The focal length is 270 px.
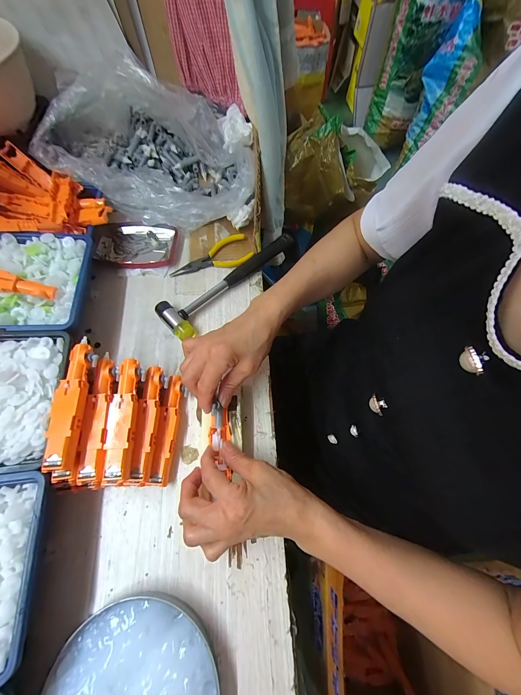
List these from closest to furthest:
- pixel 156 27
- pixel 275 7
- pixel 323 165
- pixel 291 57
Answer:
pixel 275 7
pixel 291 57
pixel 156 27
pixel 323 165

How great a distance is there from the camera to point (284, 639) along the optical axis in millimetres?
248

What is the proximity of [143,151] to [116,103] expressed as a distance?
0.065m

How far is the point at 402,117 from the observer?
1.403m

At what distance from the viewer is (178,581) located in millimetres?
265

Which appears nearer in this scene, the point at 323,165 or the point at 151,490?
the point at 151,490

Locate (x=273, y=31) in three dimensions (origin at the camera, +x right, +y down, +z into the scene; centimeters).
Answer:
(1.6, -37.6, 31.9)

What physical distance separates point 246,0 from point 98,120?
27.6 cm

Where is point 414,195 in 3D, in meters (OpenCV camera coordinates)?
(0.130, -0.128, 0.226)

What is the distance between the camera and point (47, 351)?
0.944ft

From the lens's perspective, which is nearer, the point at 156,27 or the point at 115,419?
the point at 115,419

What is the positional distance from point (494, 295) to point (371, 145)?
873mm

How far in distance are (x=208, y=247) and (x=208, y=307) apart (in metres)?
0.111

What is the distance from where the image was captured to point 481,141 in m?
0.174

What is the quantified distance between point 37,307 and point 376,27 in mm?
2010

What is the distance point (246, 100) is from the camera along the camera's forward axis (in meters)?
0.355

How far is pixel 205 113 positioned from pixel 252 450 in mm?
516

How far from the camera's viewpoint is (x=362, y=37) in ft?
4.560

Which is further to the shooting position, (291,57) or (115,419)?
(291,57)

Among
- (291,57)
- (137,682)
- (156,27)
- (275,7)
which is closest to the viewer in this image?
(137,682)

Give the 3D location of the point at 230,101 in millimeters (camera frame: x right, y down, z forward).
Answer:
(-49, -404, 441)

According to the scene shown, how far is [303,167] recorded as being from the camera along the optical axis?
79.1cm

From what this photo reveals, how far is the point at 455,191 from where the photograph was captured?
182 mm
